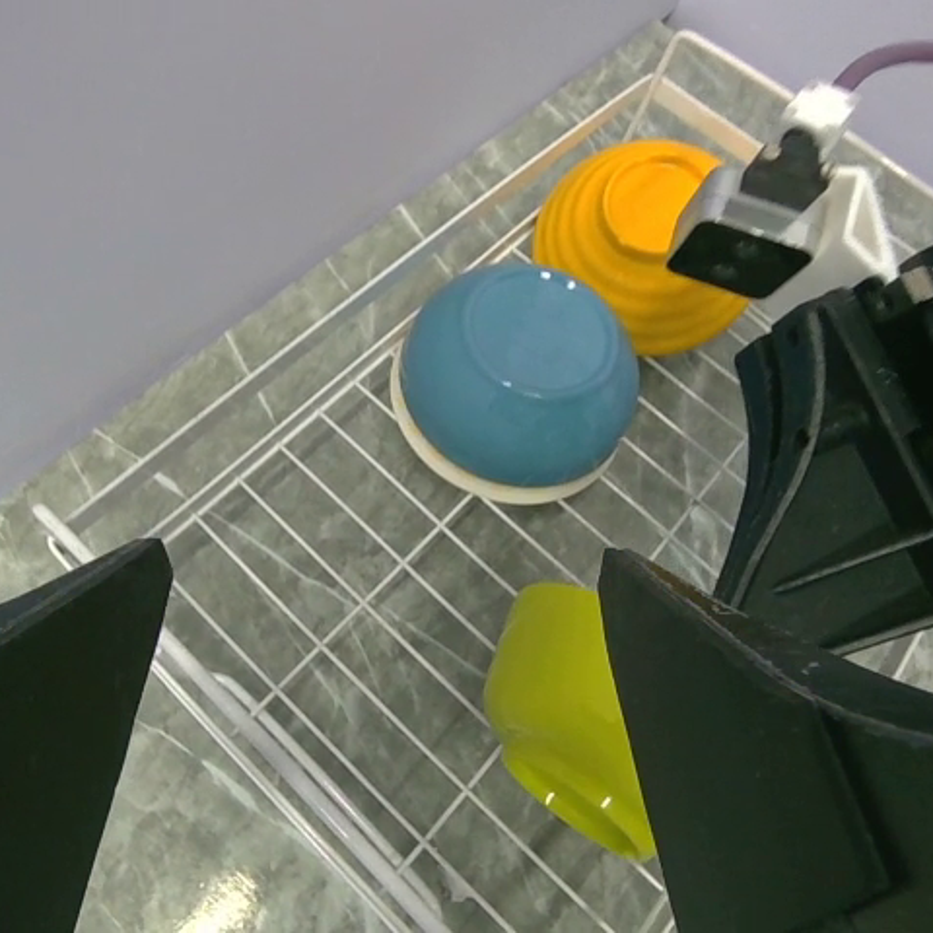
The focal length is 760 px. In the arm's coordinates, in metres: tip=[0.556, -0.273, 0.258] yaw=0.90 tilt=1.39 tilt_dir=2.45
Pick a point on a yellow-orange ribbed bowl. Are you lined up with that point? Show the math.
Yellow-orange ribbed bowl: at (605, 222)
Spot straight below the gripper: (342, 749)
Offset right in the image ≈ 0.115 m
Offset up in the image ≈ 0.238 m
Image right, in the arm's axes = (cos(yaw), sin(yaw)) = (cos(0.90), sin(0.90)) = (0.622, 0.783)
Image up, in the arm's axes = (-sin(yaw), cos(yaw)) = (-0.783, 0.622)
Move = offset right · image right + offset up · image up = 0.115 · (0.622, 0.783) + 0.238 · (-0.783, 0.622) = (-0.115, 0.238) m
Target = tip + move = (0.556, -0.273) + (-0.115, 0.238) = (0.441, -0.035) m
Distance to move = √((-0.115)² + 0.238²) = 0.264 m
Lined up (within 0.02 m)? 0.264 ≥ 0.02, so no
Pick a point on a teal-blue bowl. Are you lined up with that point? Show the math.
Teal-blue bowl: at (516, 378)
Spot straight below the gripper: (342, 749)
Offset right in the image ≈ 0.064 m
Offset up in the image ≈ 0.138 m
Image right, in the arm's axes = (cos(yaw), sin(yaw)) = (cos(0.90), sin(0.90)) = (0.622, 0.783)
Image up, in the arm's axes = (-sin(yaw), cos(yaw)) = (-0.783, 0.622)
Move = offset right · image right + offset up · image up = 0.064 · (0.622, 0.783) + 0.138 · (-0.783, 0.622) = (-0.068, 0.136) m
Target = tip + move = (0.556, -0.273) + (-0.068, 0.136) = (0.488, -0.137) m
Distance to move = √((-0.068)² + 0.136²) = 0.152 m
Lined up (within 0.02 m)? 0.152 ≥ 0.02, so no
